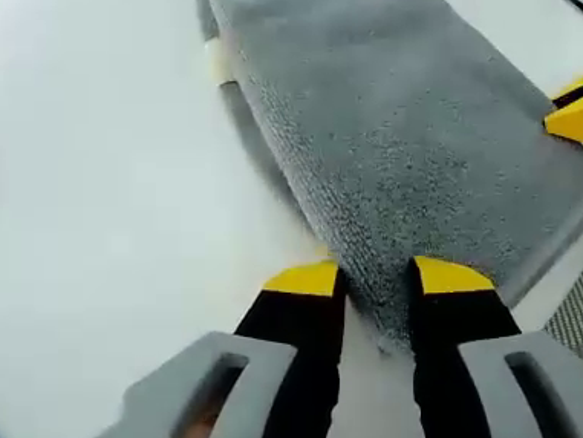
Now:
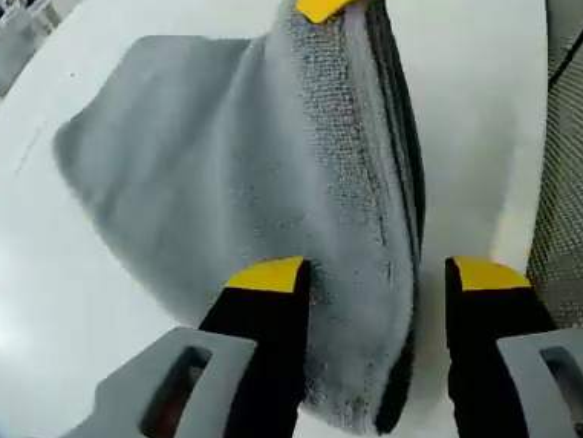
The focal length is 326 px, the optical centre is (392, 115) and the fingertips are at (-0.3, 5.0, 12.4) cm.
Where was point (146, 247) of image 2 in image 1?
[270, 78]
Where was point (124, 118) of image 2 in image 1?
out of view
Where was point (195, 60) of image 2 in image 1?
out of view
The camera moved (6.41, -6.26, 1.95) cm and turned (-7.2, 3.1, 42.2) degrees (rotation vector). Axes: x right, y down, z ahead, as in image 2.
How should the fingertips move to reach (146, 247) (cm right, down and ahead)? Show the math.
Same point in image 1: (270, 78)
Lens distortion: too large to triangulate
Estimated depth ≈ 13.6 cm
Right of the camera ≈ -14.2 cm
Down from the camera ≈ 7.6 cm
Offset = (right, down, depth) - fingertips = (-14.2, 7.6, 13.6) - (-0.3, 5.0, 12.4) = (-13.9, 2.6, 1.2) cm
If I closed now, would that point be between the fingertips? no
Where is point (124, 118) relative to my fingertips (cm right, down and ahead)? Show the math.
Same point in image 1: out of view, so can't triangulate
Estimated depth ≈ 20.0 cm
Right of the camera ≈ -22.0 cm
Down from the camera ≈ 0.3 cm
Offset = (right, down, depth) - fingertips = (-22.0, 0.3, 20.0) - (-0.3, 5.0, 12.4) = (-21.7, -4.7, 7.6) cm
If I closed now, would that point be between the fingertips? no
